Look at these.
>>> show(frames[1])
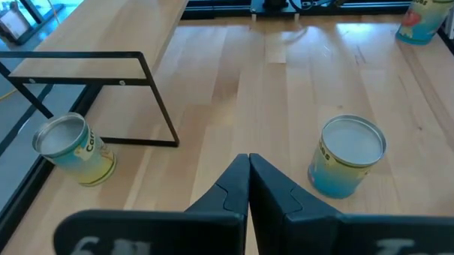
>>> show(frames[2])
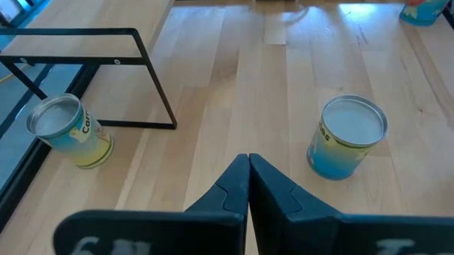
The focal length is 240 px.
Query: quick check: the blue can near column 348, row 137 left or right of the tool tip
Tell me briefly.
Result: Looks like right.
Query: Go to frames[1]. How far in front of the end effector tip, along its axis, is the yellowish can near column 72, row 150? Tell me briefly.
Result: 18.0 cm forward.
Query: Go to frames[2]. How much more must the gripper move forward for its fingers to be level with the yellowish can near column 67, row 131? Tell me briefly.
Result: Close to 18.2 cm.
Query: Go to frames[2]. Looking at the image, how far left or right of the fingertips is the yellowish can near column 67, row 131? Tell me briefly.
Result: For the yellowish can near column 67, row 131: 20.6 cm left.
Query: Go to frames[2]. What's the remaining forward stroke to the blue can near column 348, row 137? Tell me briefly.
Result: 14.0 cm forward.
